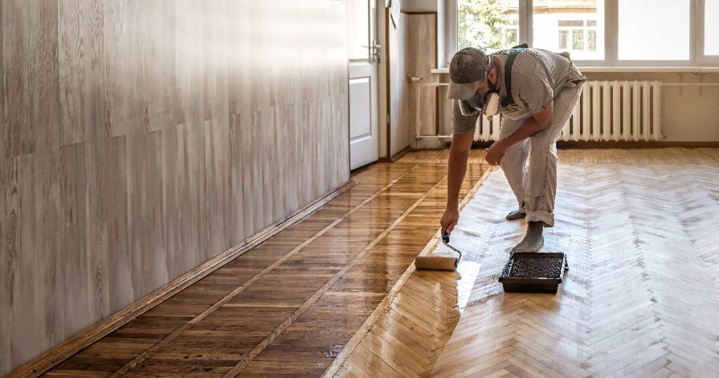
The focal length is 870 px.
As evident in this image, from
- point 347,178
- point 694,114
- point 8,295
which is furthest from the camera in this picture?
point 694,114

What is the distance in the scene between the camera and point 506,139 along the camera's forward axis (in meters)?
3.60

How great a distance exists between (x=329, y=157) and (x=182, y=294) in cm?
253

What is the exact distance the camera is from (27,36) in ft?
8.36

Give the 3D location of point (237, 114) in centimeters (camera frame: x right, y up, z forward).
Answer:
(-59, 36, 418)

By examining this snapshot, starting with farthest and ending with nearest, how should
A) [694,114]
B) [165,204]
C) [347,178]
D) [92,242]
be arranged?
[694,114]
[347,178]
[165,204]
[92,242]

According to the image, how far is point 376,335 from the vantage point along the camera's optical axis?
2828mm

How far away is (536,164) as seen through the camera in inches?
155

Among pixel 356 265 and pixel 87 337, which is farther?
pixel 356 265

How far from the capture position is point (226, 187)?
405cm

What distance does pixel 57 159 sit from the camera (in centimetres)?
268

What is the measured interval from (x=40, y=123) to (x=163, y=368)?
0.82 m

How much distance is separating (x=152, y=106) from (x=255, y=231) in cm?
128

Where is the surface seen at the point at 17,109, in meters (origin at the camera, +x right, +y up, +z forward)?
(-0.98, 0.23, 2.49)

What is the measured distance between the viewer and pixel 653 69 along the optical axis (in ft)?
27.6

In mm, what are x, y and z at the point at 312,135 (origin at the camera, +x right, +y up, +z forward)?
(-291, 331, 5418)

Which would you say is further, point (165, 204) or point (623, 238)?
point (623, 238)

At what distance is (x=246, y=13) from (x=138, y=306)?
1.72 meters

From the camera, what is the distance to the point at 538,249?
392 cm

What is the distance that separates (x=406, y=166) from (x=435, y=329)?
15.4 feet

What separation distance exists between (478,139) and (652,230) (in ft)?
14.7

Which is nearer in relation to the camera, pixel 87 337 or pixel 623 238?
pixel 87 337

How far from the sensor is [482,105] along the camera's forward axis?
354 cm
